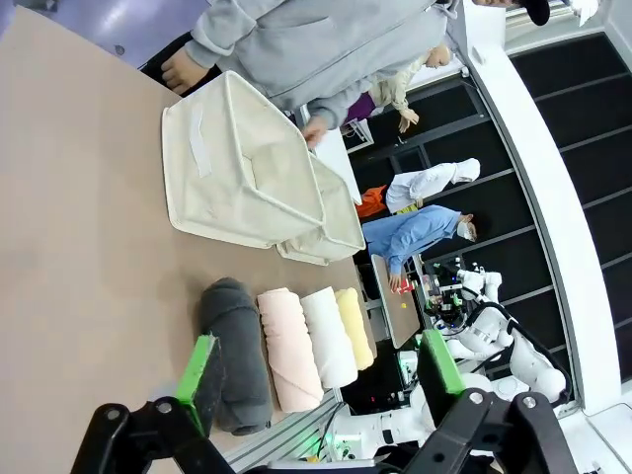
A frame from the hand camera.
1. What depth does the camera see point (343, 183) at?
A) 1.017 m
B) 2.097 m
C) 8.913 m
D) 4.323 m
A)
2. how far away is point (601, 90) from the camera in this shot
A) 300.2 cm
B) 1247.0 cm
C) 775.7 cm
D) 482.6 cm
A)
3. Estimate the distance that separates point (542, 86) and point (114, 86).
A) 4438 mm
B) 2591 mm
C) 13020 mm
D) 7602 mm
A)
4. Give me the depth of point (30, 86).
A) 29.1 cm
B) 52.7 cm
A)
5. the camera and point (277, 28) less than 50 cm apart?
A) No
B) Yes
A)
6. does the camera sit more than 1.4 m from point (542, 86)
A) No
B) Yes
B)
